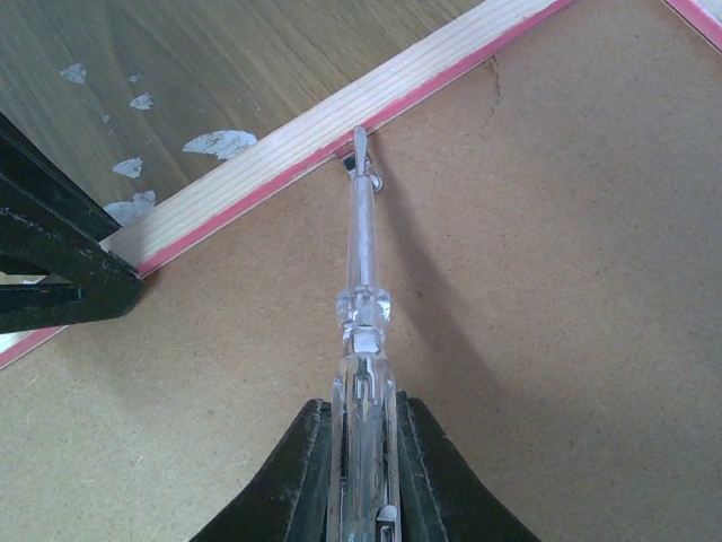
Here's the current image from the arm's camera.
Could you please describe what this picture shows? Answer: A gripper holds a clear, slender tool with its tip near a pale wooden strip that borders a brown board, while a black object rests across the strip at the left.
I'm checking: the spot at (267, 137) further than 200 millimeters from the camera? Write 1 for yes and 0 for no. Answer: 0
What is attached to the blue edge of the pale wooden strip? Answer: The strip's edge is pink, not blue.
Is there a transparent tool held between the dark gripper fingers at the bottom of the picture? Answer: Yes, a transparent tool is held between the dark fingers.
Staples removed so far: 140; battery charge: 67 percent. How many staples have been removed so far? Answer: So far, 140 staples have been removed.
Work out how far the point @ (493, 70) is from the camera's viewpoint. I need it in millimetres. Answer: 146 millimeters.
